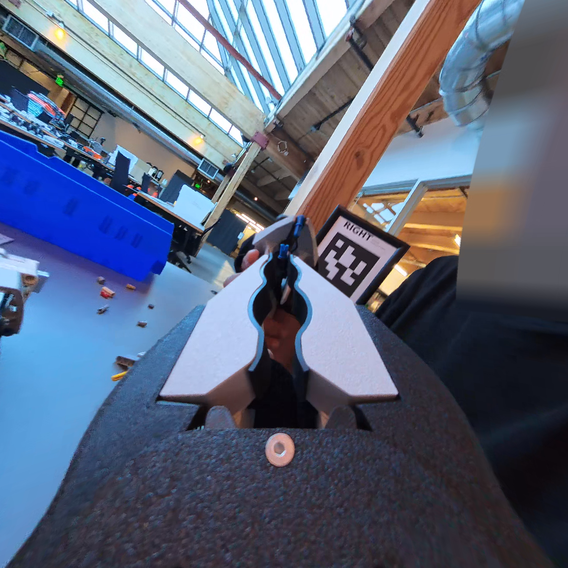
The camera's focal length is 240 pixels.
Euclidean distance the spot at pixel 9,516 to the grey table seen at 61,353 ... 120 millimetres
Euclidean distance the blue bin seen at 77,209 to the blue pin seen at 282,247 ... 381 millimetres
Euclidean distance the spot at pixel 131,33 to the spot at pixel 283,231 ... 6109 millimetres
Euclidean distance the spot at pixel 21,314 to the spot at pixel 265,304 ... 163 millimetres
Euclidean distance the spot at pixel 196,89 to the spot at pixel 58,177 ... 5578 millimetres
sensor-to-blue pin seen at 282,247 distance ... 147 millimetres
